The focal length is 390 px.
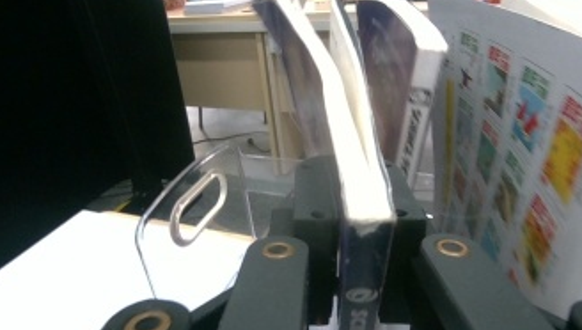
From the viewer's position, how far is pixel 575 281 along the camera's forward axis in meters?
0.10

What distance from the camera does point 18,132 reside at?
123.6 centimetres

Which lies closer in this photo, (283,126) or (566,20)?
(566,20)

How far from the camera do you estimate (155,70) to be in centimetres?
137.8

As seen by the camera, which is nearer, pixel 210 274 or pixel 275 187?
pixel 275 187

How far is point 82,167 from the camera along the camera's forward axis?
146.2 centimetres

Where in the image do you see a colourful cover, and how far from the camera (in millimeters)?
(552, 153), 123 millimeters

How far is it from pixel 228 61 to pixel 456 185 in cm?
152.7

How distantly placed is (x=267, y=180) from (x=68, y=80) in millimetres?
1255

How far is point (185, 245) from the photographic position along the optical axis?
0.31 m

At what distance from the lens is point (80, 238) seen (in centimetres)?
49.6

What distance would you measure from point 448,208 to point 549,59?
151 mm

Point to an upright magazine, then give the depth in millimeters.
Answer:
(364,242), 71 millimeters

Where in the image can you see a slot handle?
[197, 206]

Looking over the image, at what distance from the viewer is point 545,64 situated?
0.13m

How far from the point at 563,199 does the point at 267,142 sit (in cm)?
207.6

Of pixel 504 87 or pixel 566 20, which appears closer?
pixel 566 20

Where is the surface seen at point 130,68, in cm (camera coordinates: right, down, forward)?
(-56.3, -34.1, 137.7)

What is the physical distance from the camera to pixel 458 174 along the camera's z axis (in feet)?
0.76

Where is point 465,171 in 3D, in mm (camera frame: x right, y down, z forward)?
(101, 4, 218)
